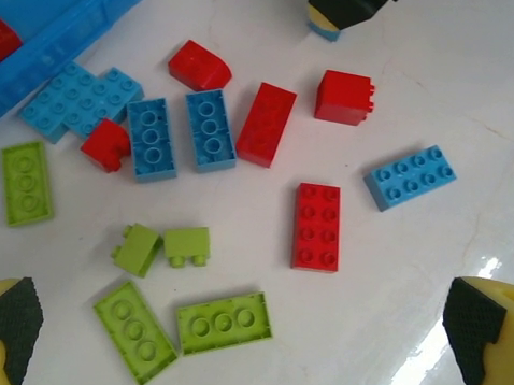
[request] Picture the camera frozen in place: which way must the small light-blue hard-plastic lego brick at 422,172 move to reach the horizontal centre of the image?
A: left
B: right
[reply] A
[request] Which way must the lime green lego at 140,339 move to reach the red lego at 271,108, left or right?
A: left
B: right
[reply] B
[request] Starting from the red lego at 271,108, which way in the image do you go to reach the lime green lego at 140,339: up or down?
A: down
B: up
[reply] A
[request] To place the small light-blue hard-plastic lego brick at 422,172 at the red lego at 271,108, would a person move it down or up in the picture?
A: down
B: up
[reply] B
